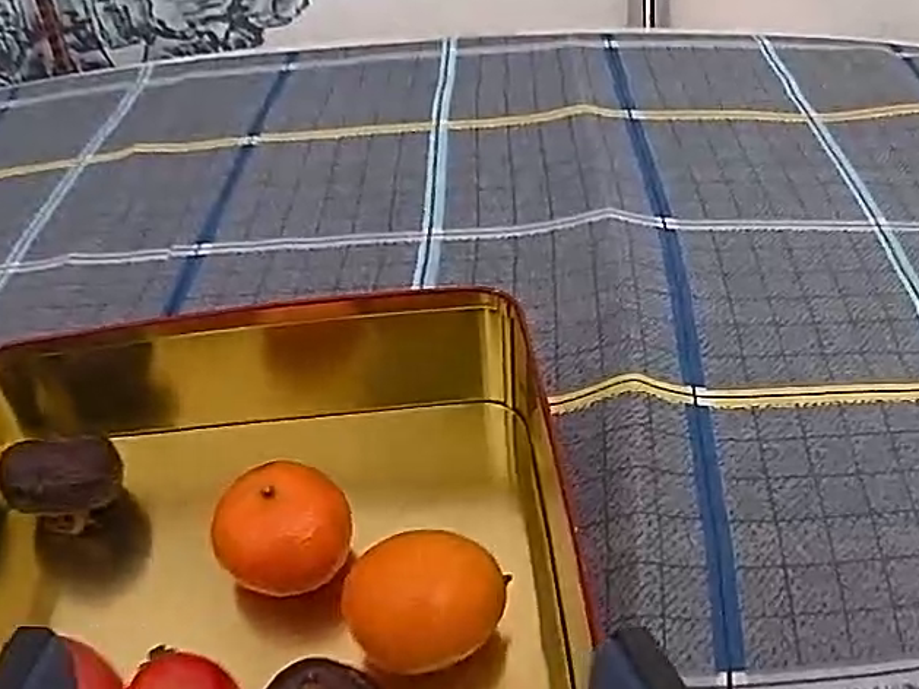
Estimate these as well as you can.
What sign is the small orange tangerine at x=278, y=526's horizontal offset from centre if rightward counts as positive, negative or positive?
Negative
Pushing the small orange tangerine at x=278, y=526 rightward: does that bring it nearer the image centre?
Yes
